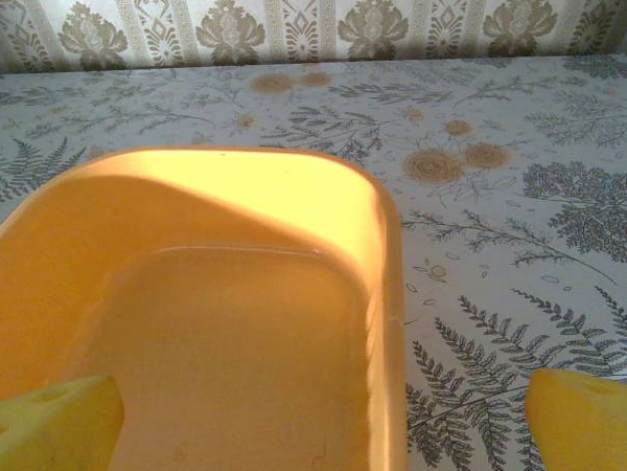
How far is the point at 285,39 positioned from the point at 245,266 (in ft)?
0.918

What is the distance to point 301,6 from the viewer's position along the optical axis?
386 mm

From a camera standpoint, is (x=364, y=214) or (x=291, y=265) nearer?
(x=364, y=214)

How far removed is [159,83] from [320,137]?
0.187 metres

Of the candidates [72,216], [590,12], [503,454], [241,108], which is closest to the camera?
[503,454]

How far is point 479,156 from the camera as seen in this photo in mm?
290

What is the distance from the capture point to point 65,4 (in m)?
0.391

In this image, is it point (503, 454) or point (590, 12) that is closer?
point (503, 454)

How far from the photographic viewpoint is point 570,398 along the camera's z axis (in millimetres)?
78

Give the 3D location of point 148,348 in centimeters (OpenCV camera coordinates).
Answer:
(-7.9, 5.4, 19.5)

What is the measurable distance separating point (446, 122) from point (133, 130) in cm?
25.5

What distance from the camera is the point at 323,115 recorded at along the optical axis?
1.108 feet

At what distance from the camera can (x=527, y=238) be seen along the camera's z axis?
0.236 metres

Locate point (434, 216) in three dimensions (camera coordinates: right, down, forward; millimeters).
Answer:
(75, -12, 252)

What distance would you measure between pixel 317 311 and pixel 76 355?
11.5cm

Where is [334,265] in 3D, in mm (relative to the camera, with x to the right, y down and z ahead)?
(12, 16, 219)

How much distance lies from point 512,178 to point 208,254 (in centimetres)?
20.4

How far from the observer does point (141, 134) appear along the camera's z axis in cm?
33.2

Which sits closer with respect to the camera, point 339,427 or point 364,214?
point 339,427

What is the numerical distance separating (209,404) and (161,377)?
0.027m

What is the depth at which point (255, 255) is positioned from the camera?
0.229 meters

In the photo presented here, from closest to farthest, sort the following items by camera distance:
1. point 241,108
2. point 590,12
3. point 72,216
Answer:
point 72,216 < point 241,108 < point 590,12

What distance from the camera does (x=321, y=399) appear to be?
174mm
